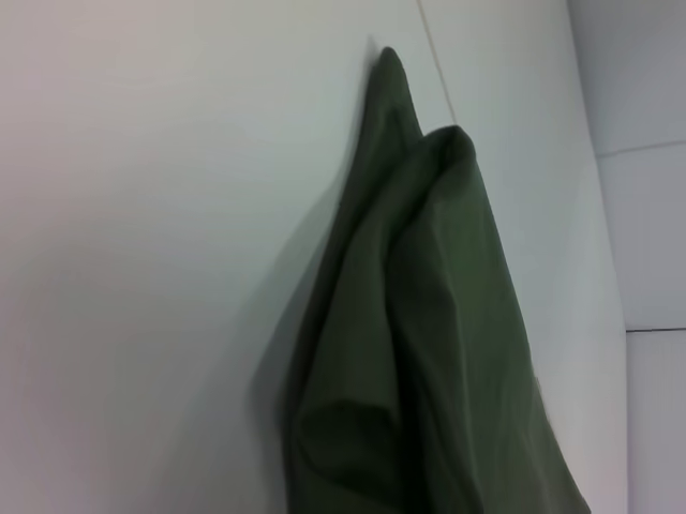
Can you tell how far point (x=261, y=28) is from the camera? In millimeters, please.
195 mm.
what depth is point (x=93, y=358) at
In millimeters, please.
129 mm.
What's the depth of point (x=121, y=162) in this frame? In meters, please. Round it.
0.14 m.
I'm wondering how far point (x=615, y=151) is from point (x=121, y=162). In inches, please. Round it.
37 in.
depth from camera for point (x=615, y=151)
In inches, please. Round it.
38 in.
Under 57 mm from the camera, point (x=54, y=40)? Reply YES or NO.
NO.
